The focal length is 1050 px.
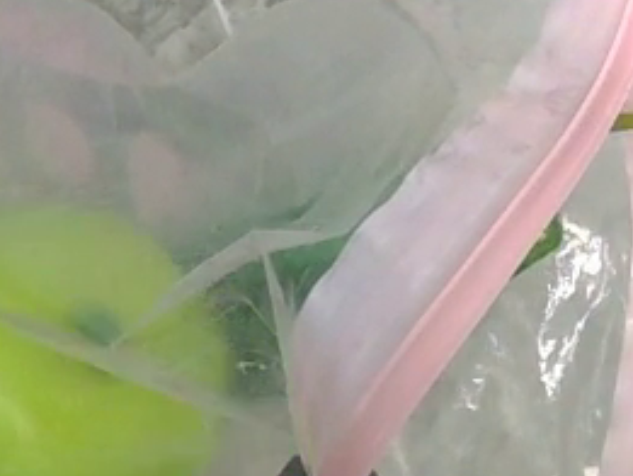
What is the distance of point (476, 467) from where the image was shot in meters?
0.407

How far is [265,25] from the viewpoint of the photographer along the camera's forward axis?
1.336 ft

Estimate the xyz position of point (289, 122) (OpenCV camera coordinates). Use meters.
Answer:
(-0.009, -0.043, 0.407)

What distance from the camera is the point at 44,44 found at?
1.256ft

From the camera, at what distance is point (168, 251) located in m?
0.362

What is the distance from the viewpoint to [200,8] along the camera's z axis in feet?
1.309

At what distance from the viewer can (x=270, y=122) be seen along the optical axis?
404 mm

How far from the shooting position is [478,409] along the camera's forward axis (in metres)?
0.409

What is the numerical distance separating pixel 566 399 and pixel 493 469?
0.042 metres

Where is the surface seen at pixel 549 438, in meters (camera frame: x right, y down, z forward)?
(0.095, 0.081, 0.415)

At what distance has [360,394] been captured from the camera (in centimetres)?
13.6

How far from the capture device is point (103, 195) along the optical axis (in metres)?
0.378

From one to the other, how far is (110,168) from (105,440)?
12.6cm

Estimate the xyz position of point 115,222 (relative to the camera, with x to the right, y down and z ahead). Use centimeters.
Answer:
(-6.9, -0.4, 36.9)
